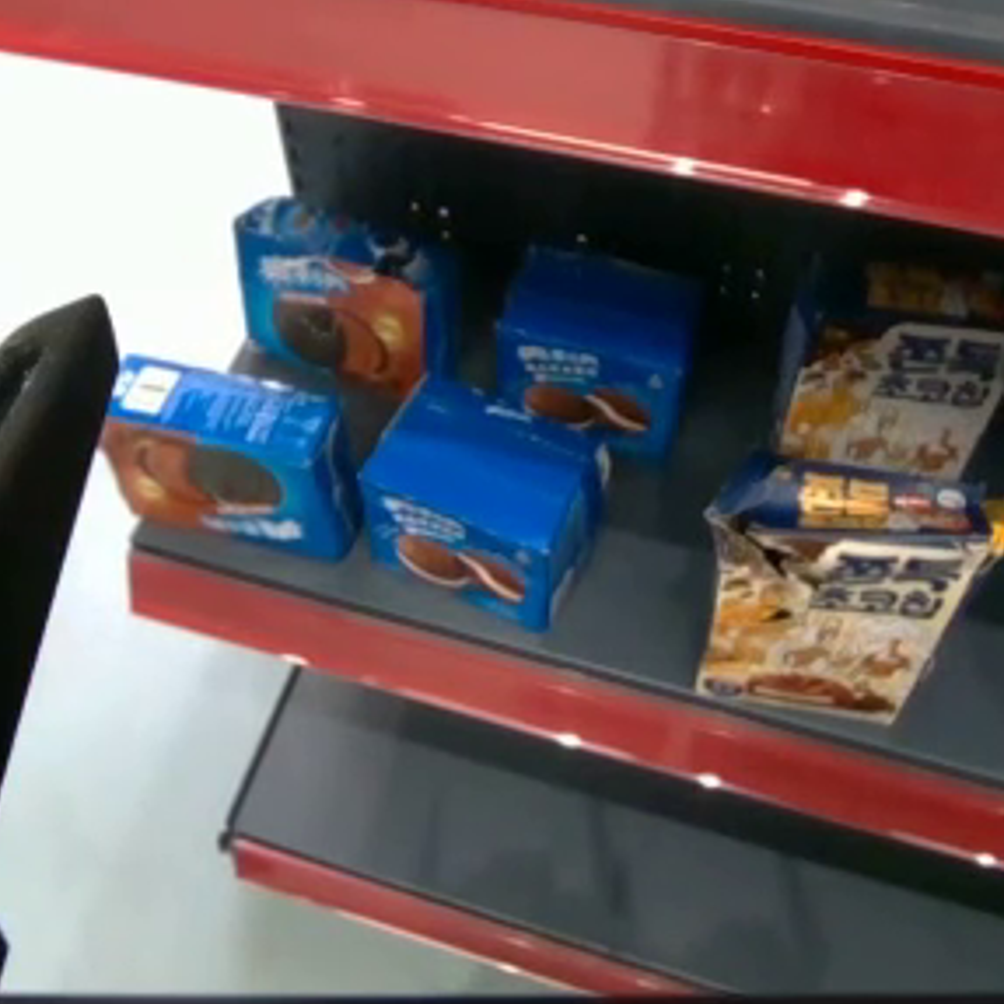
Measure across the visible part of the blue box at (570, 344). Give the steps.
Real span ≈ 10.8 cm
Endpoints: (502, 327), (686, 373)
Span in pixels = √((686 − 502)² + (373 − 327)²) = 190 px
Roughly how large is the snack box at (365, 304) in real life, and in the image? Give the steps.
Real span ≈ 14.1 cm
Endpoints: (240, 265), (454, 332)
Span in pixels = √((454 − 240)² + (332 − 265)²) = 224 px
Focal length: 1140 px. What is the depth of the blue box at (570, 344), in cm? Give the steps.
Distance = focal length × real span ÷ span in pixels = 1140 × 10.8 ÷ 190 = 64.8 cm
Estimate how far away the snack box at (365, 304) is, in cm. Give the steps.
Distance = focal length × real span ÷ span in pixels = 1140 × 14.1 ÷ 224 = 71.8 cm
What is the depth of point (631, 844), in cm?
95.4
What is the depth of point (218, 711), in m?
1.20
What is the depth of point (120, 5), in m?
0.33
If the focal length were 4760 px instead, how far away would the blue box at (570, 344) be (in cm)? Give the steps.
Distance = focal length × real span ÷ span in pixels = 4760 × 10.8 ÷ 190 = 270.6 cm
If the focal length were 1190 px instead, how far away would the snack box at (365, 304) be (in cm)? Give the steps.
Distance = focal length × real span ÷ span in pixels = 1190 × 14.1 ÷ 224 = 74.9 cm
